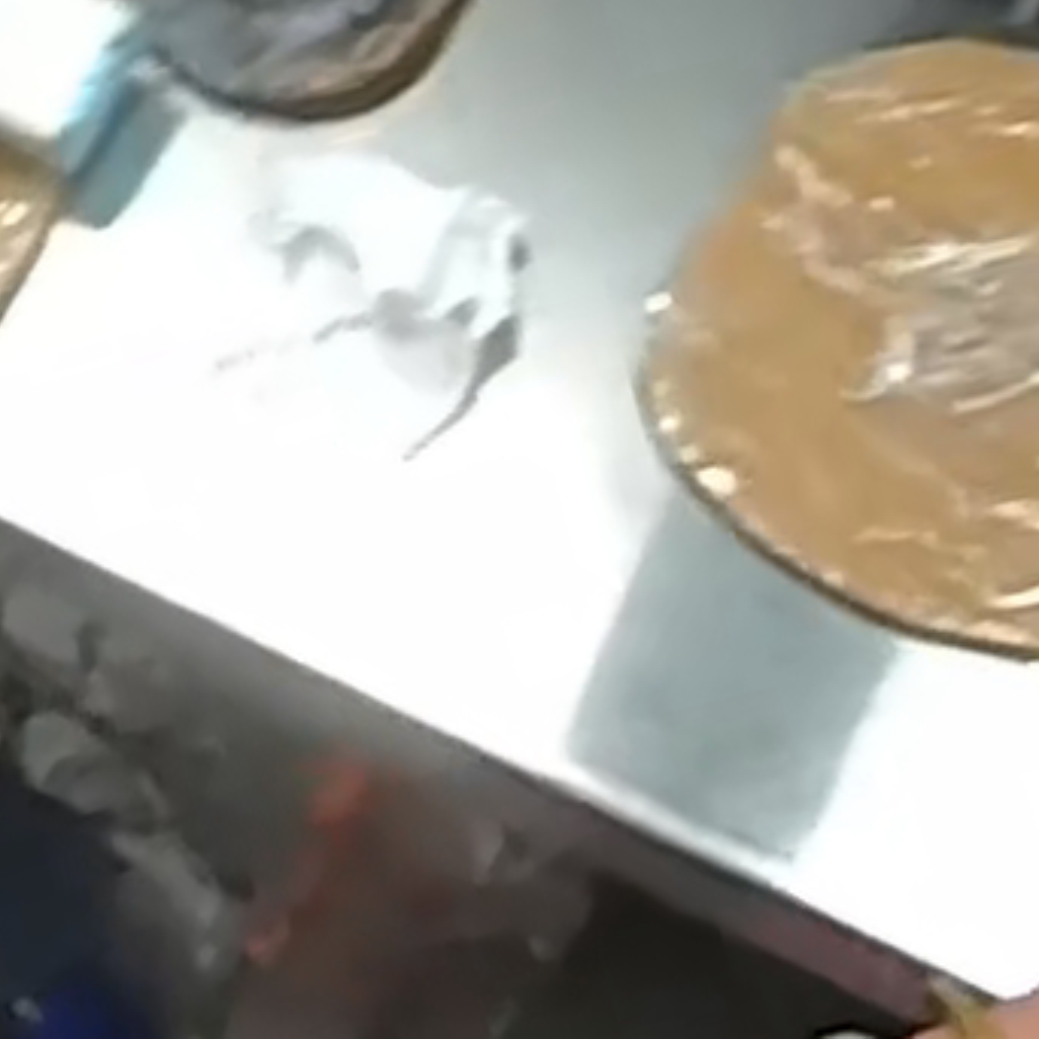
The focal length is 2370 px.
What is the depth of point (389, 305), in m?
0.55
